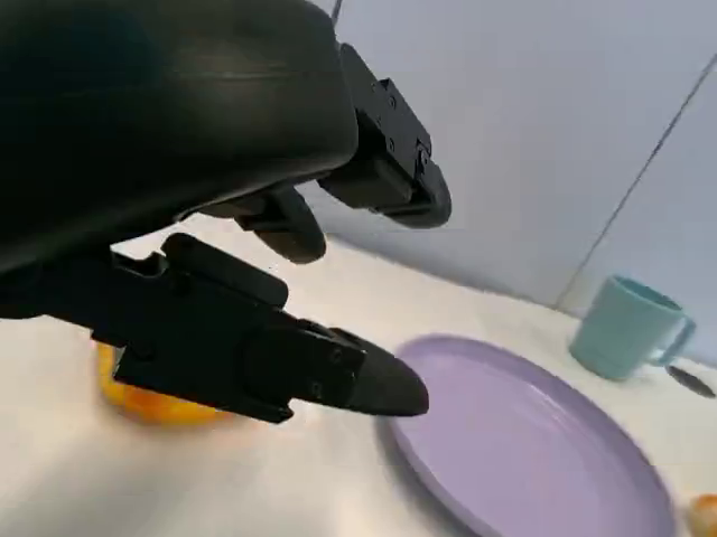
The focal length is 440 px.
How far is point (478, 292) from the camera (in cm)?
52.3
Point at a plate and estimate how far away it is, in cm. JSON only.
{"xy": [527, 449], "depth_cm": 29.9}
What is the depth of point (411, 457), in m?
0.243
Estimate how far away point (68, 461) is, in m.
0.197
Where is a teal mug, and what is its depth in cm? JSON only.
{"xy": [627, 327], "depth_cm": 42.0}
